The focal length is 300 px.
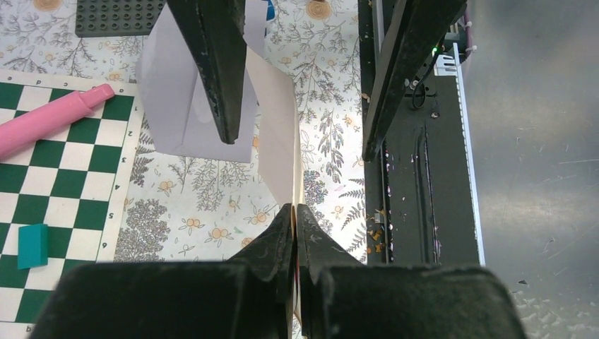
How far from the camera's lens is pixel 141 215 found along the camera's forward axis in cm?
38.8

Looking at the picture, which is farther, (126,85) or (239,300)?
(126,85)

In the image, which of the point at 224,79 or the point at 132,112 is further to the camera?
the point at 132,112

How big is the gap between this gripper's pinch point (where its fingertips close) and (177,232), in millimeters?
290

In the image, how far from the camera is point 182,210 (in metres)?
0.394

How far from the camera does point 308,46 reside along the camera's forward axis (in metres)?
0.461

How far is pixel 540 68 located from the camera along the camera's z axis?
0.482 metres

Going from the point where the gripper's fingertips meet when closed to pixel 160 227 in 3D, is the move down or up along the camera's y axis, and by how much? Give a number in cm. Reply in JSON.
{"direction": "down", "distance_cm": 5.2}

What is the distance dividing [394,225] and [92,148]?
1.368 feet

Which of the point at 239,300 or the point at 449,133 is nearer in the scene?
the point at 239,300

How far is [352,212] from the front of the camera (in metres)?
0.410

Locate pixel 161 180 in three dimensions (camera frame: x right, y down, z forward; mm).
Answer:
(-184, 10, 400)

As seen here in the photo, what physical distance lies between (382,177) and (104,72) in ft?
1.385

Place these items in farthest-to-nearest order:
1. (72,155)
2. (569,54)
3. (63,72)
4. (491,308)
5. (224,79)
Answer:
(569,54)
(63,72)
(72,155)
(224,79)
(491,308)

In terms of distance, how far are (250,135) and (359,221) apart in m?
0.190

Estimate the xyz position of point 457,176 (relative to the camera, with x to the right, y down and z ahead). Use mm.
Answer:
(222, 6, 429)

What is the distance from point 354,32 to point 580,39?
15.04 inches

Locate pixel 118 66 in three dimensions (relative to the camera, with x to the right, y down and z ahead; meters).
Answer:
(-0.262, -0.152, 0.431)

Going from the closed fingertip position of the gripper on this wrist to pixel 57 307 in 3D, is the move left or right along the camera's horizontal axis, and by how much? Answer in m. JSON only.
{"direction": "left", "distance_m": 0.023}

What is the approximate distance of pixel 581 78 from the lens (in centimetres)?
48.3

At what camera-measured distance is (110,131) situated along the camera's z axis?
1.339 feet

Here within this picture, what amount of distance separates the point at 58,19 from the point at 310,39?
37.1cm

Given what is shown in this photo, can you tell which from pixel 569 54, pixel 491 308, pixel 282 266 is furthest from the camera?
pixel 569 54

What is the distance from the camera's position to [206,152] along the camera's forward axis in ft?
1.343

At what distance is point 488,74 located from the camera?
1.550 feet

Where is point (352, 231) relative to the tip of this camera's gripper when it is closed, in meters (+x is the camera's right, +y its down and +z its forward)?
(0.070, 0.059, 0.255)

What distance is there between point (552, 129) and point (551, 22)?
196 millimetres
